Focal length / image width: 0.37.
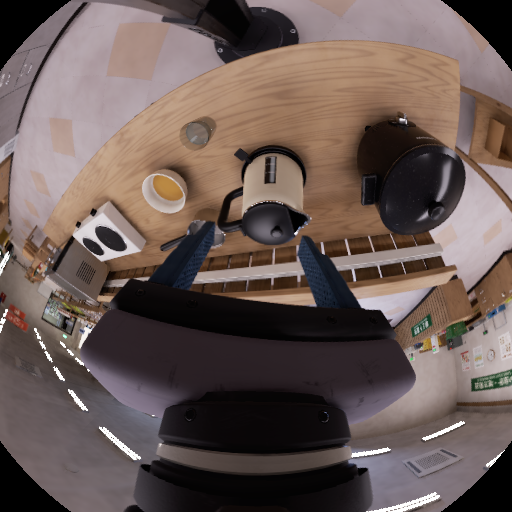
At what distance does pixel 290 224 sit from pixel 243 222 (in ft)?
0.30

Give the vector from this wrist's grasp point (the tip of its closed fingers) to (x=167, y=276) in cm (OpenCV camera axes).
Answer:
(-5.2, 3.1, -10.8)

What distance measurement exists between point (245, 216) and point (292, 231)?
0.10m

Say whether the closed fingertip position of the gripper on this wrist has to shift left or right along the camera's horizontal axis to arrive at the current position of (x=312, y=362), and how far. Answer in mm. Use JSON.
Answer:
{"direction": "right", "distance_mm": 17}

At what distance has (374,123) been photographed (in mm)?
329

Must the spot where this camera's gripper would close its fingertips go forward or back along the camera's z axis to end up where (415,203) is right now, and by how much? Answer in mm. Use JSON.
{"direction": "forward", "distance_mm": 64}

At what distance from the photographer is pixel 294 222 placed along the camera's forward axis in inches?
16.82

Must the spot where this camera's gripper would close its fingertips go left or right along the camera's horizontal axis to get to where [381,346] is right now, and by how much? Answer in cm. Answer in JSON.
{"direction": "right", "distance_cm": 5.0}

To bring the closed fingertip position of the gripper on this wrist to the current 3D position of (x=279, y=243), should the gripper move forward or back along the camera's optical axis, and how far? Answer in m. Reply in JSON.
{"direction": "forward", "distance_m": 0.204}

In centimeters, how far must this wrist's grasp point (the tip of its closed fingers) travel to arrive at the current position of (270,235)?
18.4

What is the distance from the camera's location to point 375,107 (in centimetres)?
29.5

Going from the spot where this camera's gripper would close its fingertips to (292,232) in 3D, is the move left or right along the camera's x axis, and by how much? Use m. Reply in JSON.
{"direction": "right", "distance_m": 0.072}

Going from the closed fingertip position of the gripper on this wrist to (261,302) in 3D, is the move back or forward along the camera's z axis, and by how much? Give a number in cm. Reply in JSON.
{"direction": "back", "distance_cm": 12.8}

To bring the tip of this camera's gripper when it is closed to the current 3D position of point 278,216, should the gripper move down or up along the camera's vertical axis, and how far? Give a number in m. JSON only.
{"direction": "up", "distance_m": 0.054}

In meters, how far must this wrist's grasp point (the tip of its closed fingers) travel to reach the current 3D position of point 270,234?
0.18

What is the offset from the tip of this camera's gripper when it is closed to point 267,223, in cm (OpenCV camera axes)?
(2.0, -4.3, 15.4)

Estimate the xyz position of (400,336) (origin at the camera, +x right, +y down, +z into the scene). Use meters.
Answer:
(4.062, 2.263, 3.933)

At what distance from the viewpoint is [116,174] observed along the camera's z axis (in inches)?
20.17

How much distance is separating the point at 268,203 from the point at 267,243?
0.352 ft

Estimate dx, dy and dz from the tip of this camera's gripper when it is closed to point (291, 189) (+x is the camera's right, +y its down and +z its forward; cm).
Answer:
(7.0, -11.5, 15.7)
